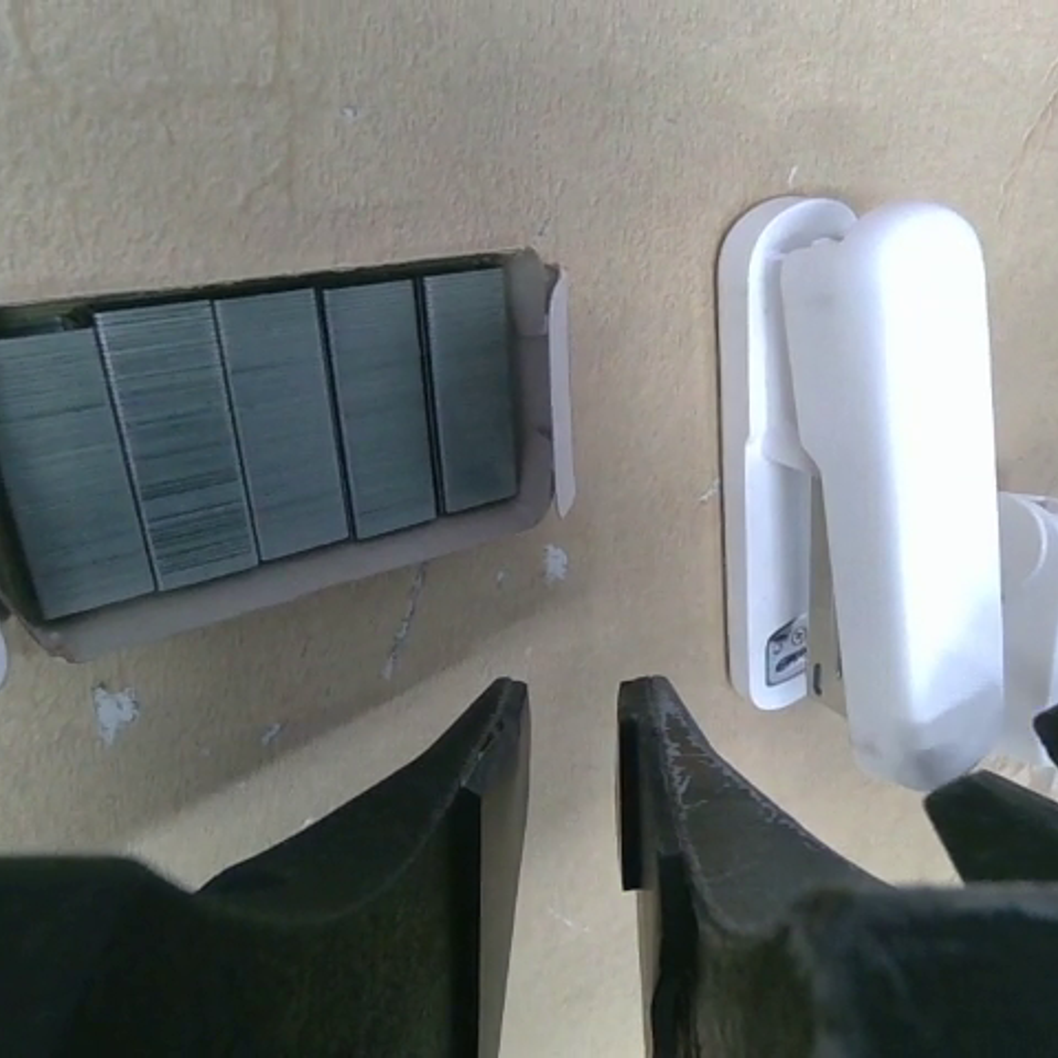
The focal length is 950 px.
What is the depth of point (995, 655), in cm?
17.3
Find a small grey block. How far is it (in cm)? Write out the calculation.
Pixel: (371, 314)
Endpoints: (368, 287), (397, 528)
Apparent size = √((397 - 368)² + (528 - 287)²) = 243 px
Real size ≈ 3.3 cm
Distance = focal length · real size / apparent size = 950 · 3.3 / 243 = 12.9 cm
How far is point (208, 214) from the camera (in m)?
0.113
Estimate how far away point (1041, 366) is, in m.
0.249
